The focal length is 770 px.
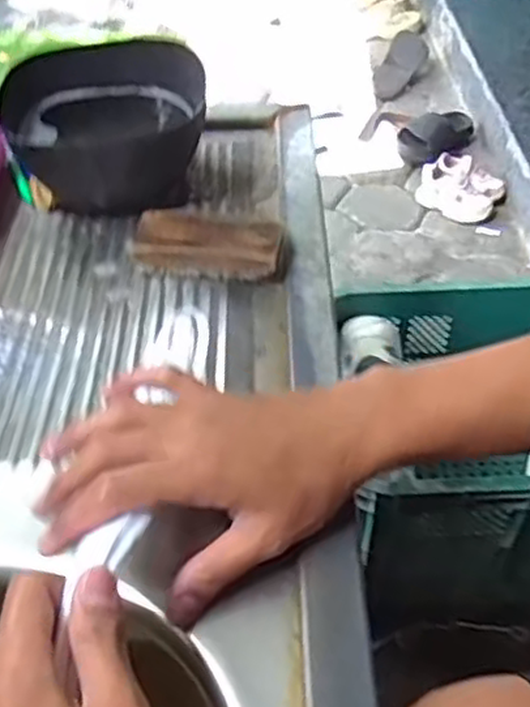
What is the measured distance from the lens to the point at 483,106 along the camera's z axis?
206.2 centimetres

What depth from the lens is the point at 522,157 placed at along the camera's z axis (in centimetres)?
177.1

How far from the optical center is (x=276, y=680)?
0.36 metres

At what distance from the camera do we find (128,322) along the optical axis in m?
0.54

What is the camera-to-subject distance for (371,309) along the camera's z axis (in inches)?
44.36

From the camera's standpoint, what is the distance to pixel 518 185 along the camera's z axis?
1846 mm

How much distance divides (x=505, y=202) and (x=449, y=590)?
3.678 ft

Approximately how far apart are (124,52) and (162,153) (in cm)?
14.6

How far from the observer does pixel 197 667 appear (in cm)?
37.4

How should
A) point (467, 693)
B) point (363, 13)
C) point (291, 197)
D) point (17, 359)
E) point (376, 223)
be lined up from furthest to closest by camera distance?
point (363, 13)
point (376, 223)
point (291, 197)
point (17, 359)
point (467, 693)

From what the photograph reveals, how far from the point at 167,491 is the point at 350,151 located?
1988 mm

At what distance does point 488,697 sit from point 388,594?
71.3 cm

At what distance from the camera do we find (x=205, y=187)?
2.109 feet

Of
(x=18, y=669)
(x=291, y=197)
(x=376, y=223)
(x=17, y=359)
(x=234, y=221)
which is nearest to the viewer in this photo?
(x=18, y=669)

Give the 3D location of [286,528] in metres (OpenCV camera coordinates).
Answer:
(0.010, 0.086, 0.378)

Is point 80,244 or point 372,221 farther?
point 372,221

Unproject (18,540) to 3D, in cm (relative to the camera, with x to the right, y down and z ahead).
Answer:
(-13.5, 10.2, 41.3)

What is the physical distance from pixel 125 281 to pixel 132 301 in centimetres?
2.2

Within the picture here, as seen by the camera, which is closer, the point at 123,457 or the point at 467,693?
the point at 467,693

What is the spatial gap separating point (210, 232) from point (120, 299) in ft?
0.26

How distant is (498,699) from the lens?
34.1 cm

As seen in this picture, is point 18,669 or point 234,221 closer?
point 18,669

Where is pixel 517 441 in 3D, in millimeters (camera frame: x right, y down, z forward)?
(125, 44, 394)
